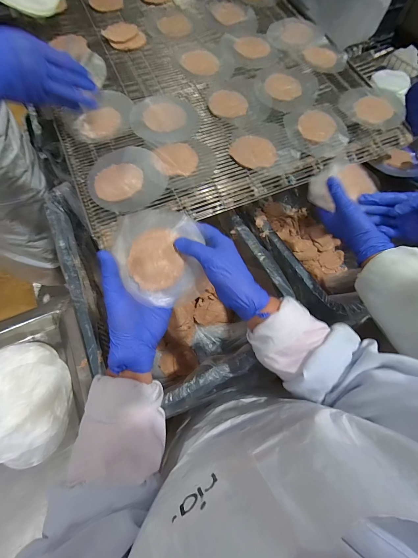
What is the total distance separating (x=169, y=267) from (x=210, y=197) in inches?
6.38

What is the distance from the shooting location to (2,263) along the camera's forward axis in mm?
914

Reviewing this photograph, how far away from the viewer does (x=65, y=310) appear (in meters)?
0.526

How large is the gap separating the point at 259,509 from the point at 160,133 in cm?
50.3

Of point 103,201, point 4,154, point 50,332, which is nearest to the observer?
point 103,201

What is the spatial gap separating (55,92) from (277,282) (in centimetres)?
45.8

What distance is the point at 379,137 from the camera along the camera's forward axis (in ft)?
1.635

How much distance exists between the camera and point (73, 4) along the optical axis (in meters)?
0.584

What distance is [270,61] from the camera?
1.786ft

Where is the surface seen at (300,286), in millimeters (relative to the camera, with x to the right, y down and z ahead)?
(175, 15, 499)

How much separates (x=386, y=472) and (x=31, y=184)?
33.65 inches

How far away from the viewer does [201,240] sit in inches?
13.72

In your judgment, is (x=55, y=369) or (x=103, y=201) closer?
(x=103, y=201)

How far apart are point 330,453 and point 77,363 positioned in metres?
0.451

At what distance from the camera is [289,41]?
0.557m

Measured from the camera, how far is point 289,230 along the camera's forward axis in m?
0.737

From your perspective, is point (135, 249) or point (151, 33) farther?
point (151, 33)

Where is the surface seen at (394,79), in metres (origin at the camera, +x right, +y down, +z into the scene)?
(0.653, -0.700, 0.924)

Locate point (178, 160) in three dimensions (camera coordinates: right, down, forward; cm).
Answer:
(-5.0, -19.6, 43.5)

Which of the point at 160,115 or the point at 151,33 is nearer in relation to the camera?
the point at 160,115

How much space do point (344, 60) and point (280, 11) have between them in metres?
0.204

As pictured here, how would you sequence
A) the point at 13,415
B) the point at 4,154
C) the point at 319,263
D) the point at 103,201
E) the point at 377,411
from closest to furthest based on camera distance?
the point at 377,411
the point at 103,201
the point at 13,415
the point at 4,154
the point at 319,263

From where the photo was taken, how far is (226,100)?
19.31 inches
